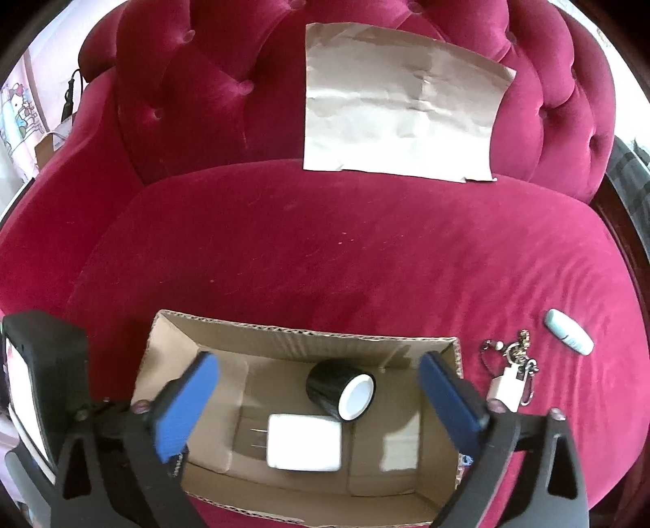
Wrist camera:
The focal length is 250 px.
> Distance, the spot at (479, 98) to the small white tag near (510, 374)?
A. 21.5 centimetres B. 38.0 centimetres
B
> Distance, the crimson velvet seat cushion near (325, 252) to the spot at (293, 202)?
A. 5.6 centimetres B. 9.2 centimetres
B
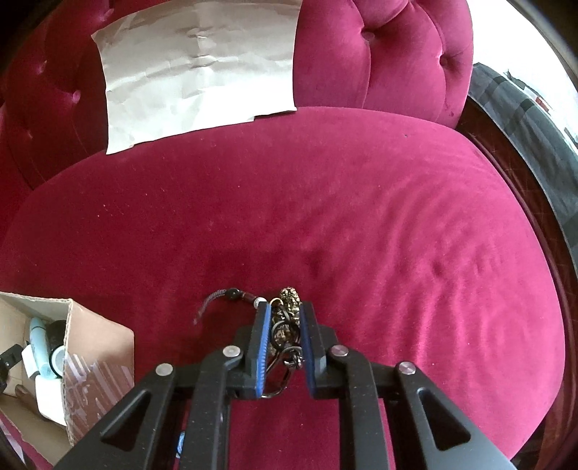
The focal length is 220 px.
> Distance, the spot at (222, 282) to the creased white paper sheet near (195, 69)?
A. 14.3 centimetres B. 31.3 centimetres
B
> Distance, the brass keychain near (287, 320) to the round seat cushion near (361, 217)?
A. 2.6 centimetres B. 5.4 centimetres C. 11.1 centimetres D. 22.9 centimetres
C
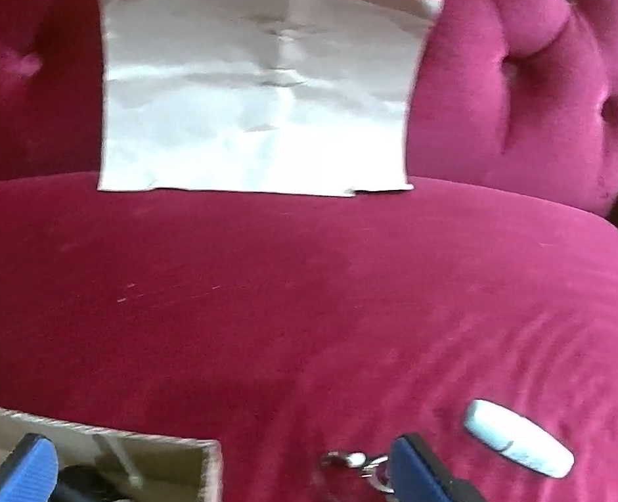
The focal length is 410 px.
> Distance, the spot at (388, 203) to the spot at (30, 481)?
A. 36.7 centimetres B. 3.9 centimetres C. 17.3 centimetres D. 8.2 centimetres
A
> Distance, the spot at (42, 45) to the spot at (412, 173)?
A. 84.4 centimetres B. 166.2 centimetres C. 327.3 centimetres D. 42.9 centimetres
D
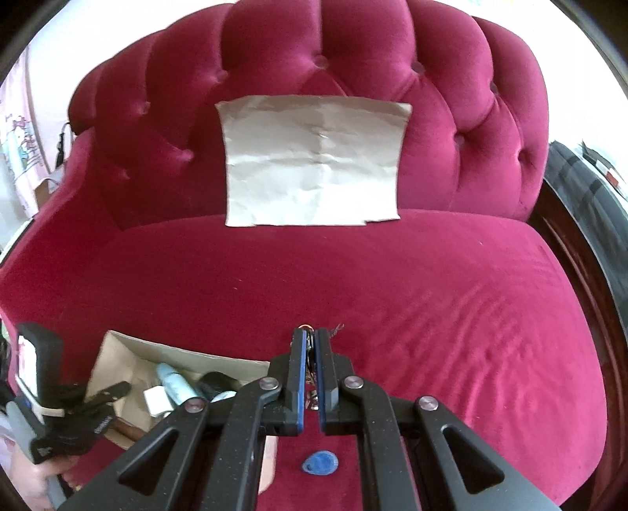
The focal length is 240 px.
> Distance, the spot at (257, 244) to the box near (130, 354)?
A. 3.5 centimetres B. 25.8 centimetres C. 13.2 centimetres D. 6.8 centimetres
B
> Distance, the blue fob near (320, 463) to the spot at (268, 120)?
A. 94.4 centimetres B. 194.4 centimetres C. 45.9 centimetres D. 400.4 centimetres
C
